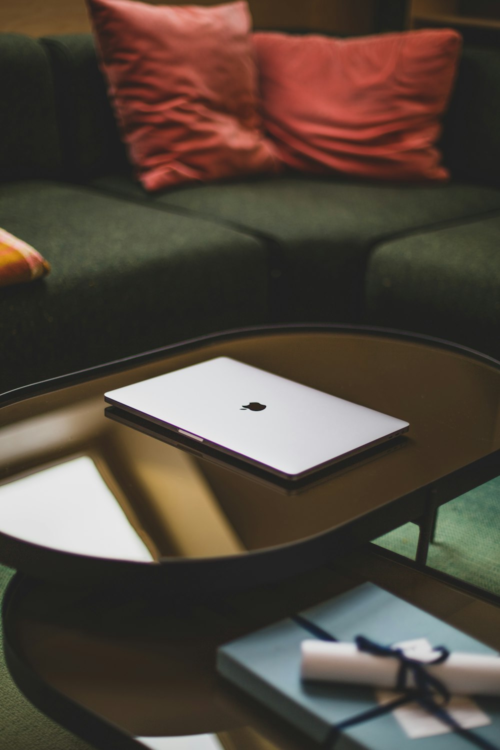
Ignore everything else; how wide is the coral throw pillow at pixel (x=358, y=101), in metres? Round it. 0.42 metres
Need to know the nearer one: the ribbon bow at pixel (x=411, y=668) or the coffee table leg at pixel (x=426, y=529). The ribbon bow
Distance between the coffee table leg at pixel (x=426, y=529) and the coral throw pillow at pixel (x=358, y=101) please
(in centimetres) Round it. 158 centimetres
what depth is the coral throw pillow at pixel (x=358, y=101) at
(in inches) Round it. 112 inches
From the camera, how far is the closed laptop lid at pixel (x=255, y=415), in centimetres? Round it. 156 centimetres
